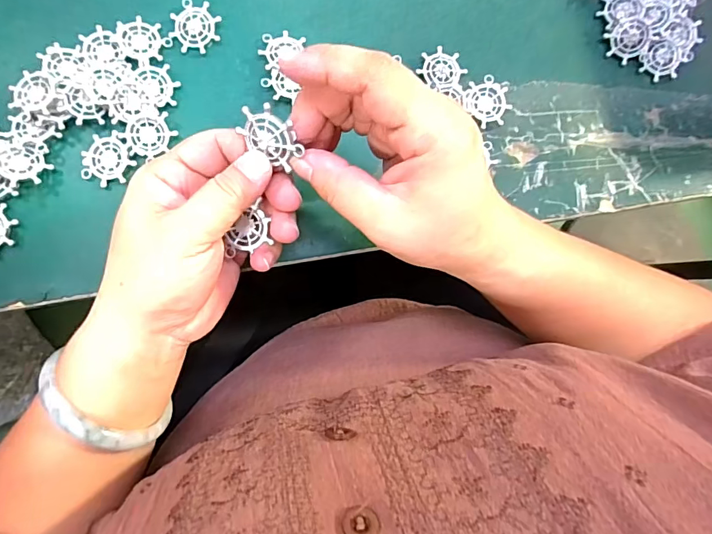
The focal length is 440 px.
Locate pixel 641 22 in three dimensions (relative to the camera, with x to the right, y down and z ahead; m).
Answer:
(0.191, -0.165, 0.306)

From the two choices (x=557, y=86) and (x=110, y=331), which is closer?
(x=110, y=331)

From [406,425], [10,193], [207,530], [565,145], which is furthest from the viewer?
[565,145]

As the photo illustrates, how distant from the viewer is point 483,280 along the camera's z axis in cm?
22.6

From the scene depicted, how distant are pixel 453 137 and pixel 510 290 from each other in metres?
0.091

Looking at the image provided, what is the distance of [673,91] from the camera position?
1.058 ft

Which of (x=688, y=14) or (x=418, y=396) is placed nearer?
(x=418, y=396)

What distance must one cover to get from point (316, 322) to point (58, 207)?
0.197 metres

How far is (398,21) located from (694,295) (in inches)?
9.70

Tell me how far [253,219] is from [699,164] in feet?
1.015

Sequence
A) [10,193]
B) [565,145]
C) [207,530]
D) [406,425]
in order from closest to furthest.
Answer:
[207,530] → [406,425] → [10,193] → [565,145]

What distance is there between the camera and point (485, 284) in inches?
9.02

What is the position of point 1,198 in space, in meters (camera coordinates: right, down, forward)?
(-0.213, -0.041, 0.251)

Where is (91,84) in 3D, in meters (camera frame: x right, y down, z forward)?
(-0.162, -0.112, 0.257)

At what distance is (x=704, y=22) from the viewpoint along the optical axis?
1.052ft

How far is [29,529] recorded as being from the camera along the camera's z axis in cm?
20.3

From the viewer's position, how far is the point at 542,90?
30.9 cm

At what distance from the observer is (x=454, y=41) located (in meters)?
0.301

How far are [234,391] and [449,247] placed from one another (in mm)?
173

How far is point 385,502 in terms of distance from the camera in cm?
16.3

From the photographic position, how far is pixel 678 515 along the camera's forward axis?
0.148 meters

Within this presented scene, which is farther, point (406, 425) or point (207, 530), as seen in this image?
point (406, 425)

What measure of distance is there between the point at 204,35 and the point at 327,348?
0.718 feet
